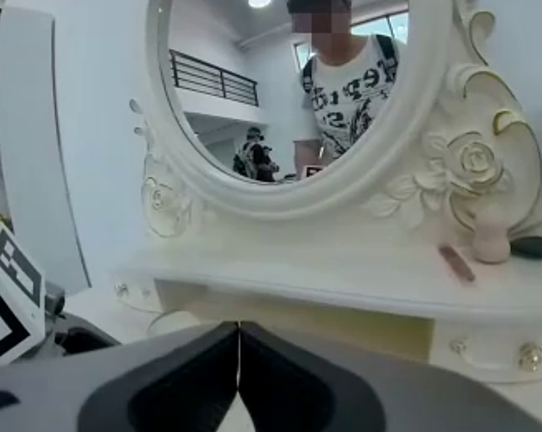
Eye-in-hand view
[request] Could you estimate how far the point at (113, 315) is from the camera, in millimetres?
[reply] 435 mm
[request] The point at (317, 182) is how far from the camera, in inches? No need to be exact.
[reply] 13 in
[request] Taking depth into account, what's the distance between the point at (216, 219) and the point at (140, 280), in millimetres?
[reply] 179 mm
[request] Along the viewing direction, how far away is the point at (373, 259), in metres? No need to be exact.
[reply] 0.30 m
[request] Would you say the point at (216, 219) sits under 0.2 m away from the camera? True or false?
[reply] false
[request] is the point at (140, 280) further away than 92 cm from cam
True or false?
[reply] false
